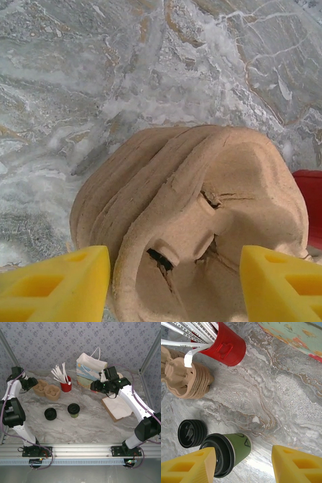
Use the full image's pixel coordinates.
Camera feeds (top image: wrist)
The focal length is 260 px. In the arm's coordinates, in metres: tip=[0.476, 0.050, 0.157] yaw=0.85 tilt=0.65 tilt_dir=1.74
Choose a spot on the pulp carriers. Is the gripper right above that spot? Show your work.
Pulp carriers: pixel (201, 222)
Going straight down, the gripper lands at: (103, 210)
Offset right in the picture ≈ 0.041 m
Offset up in the picture ≈ 0.002 m
Picture right, in the arm's axes = (cos(yaw), sin(yaw)) = (cos(0.85), sin(0.85)) = (0.660, 0.751)
Picture up, in the arm's axes = (-sin(yaw), cos(yaw)) = (-0.751, 0.660)
Move = offset right · picture right + offset up · picture up = 0.041 · (0.660, 0.751) + 0.002 · (-0.751, 0.660) = (0.026, 0.032) m
Target = tip + move = (0.476, 0.050) + (0.026, 0.032) = (0.502, 0.082) m
Length of the move = √(0.026² + 0.032²) = 0.041 m
Lined up (within 0.02 m)? 0.041 ≥ 0.02, so no
